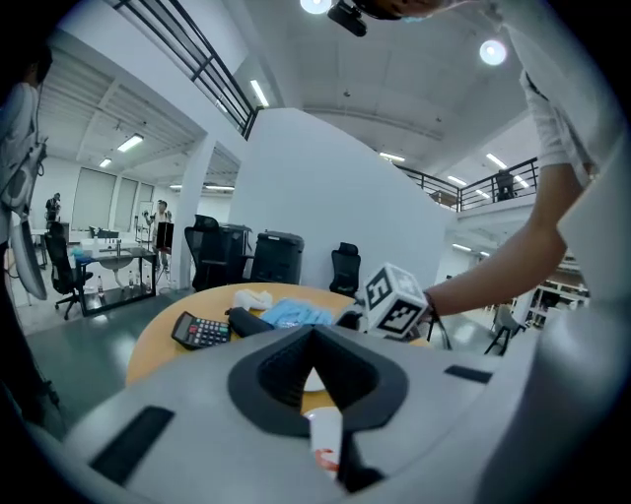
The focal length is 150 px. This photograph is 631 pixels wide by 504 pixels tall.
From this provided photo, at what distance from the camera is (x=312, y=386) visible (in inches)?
9.86

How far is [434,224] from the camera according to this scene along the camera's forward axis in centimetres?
221.9

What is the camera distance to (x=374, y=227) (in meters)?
2.306

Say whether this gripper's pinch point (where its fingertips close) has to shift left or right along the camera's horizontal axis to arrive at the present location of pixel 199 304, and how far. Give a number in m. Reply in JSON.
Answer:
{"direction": "left", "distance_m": 0.436}

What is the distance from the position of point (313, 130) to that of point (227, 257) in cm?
267.7

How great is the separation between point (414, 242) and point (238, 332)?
2727mm

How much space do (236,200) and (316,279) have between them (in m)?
2.077

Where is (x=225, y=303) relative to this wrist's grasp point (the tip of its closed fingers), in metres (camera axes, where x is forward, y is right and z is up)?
(0.413, -0.363, -0.157)

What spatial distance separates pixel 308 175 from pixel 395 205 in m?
1.571

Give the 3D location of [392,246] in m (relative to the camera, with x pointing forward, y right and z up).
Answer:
(2.289, 1.295, 0.075)

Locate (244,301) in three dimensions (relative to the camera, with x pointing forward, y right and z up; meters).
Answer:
(0.483, -0.249, -0.180)

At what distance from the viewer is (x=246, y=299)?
49.0cm

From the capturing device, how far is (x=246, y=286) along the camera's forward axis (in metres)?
0.744

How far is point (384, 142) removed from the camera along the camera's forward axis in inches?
130.42

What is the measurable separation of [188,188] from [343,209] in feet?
7.685

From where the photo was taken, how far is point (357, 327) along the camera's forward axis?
24.8 centimetres

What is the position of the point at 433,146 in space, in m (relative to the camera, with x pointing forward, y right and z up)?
(3.067, 3.428, 3.040)

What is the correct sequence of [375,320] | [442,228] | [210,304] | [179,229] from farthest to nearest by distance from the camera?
[442,228]
[179,229]
[210,304]
[375,320]

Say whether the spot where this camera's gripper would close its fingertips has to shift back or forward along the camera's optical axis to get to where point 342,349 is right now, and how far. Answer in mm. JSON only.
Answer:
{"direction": "back", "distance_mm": 36}

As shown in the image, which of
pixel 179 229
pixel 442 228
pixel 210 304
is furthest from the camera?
pixel 442 228

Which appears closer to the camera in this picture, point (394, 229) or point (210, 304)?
point (210, 304)

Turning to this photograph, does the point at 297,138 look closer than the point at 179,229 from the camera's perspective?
No

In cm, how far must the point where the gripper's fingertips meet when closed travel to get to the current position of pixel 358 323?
17.5

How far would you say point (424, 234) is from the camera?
88.23 inches

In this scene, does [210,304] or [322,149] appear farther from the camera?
[322,149]

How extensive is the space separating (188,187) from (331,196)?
216.3 cm

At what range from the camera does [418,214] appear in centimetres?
223.9
